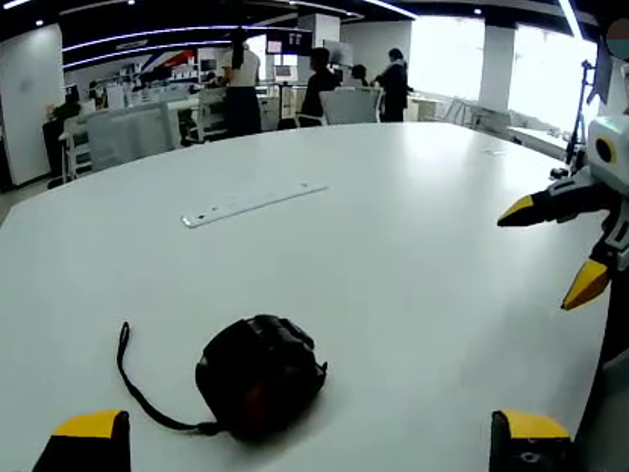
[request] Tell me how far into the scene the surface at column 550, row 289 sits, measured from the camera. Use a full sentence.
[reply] Relative to the camera, the surface at column 550, row 289 sits at a depth of 14.8 inches.
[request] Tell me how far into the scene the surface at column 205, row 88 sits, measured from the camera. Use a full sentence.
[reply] Relative to the camera, the surface at column 205, row 88 sits at a depth of 114.4 inches.
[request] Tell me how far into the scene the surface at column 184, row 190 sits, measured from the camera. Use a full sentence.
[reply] Relative to the camera, the surface at column 184, row 190 sits at a depth of 25.5 inches.
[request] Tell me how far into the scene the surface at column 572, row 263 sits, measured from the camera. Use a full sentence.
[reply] Relative to the camera, the surface at column 572, row 263 sits at a depth of 17.4 inches.
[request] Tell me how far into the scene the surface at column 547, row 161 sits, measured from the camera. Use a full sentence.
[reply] Relative to the camera, the surface at column 547, row 161 sits at a depth of 52.0 inches.
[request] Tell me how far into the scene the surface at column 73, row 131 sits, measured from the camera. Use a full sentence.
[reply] Relative to the camera, the surface at column 73, row 131 sits at a depth of 77.8 inches.
